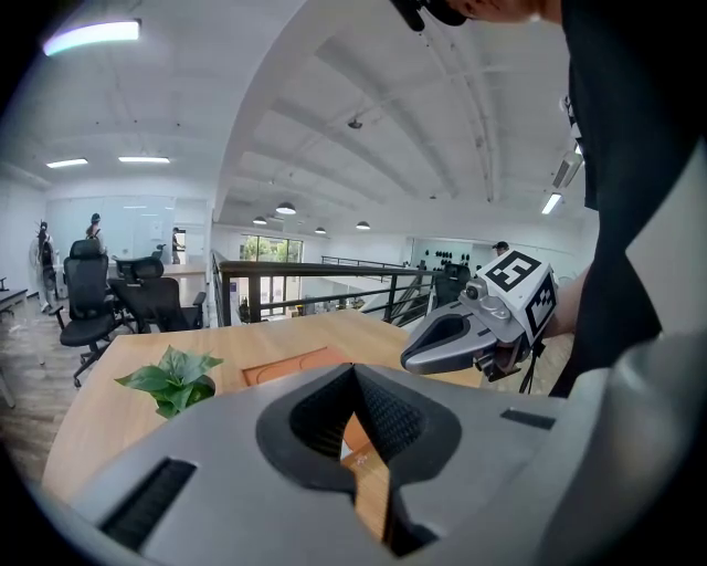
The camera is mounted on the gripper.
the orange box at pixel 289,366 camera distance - 1.2 ft
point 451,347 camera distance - 0.5 ft
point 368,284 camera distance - 18.6 ft
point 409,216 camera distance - 18.1 ft
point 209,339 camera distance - 1.6 ft
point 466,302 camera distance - 0.6 ft
